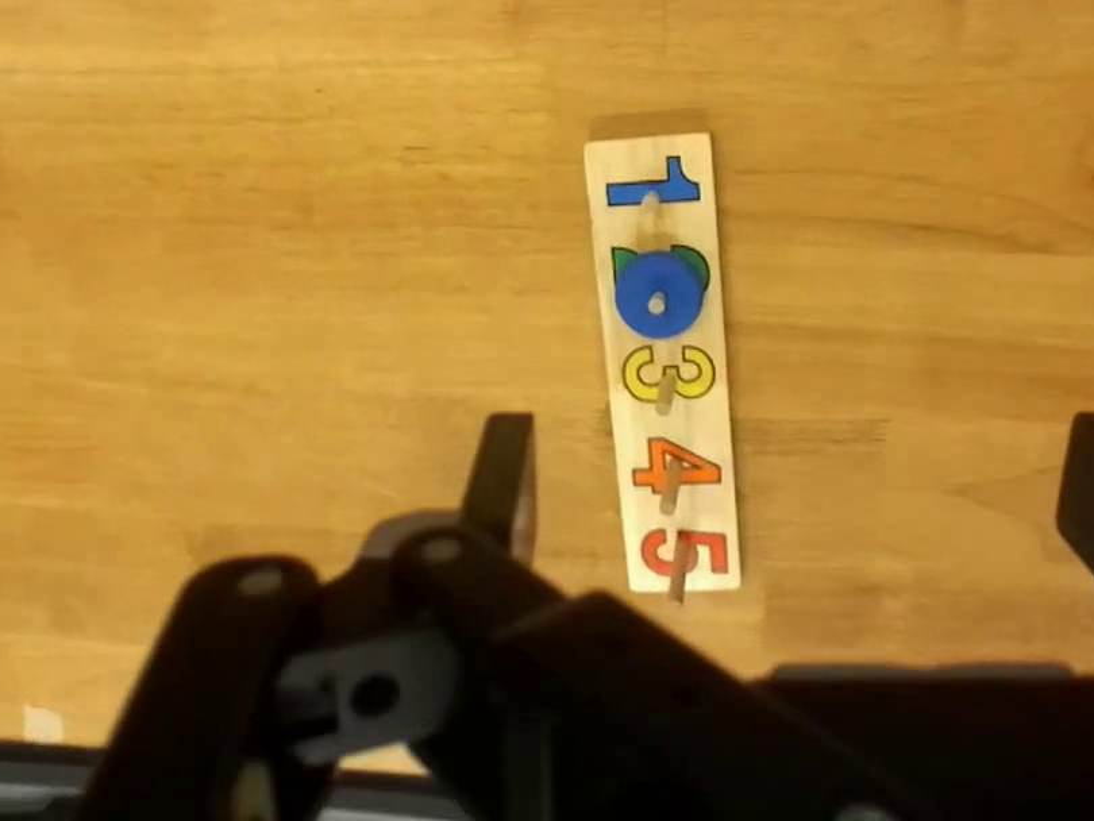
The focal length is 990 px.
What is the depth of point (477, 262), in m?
0.452
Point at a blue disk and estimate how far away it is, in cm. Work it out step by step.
Location: (654, 276)
Endpoints: (659, 251), (659, 338)
Size in pixels = 338 - 251 = 87 px
Real size ≈ 3.8 cm
Depth = focal length · real size / size in pixels = 990 · 3.8 / 87 = 43.2 cm
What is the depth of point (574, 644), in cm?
9.0
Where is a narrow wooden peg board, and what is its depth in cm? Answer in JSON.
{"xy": [647, 174], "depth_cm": 42.1}
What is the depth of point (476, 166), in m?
0.438
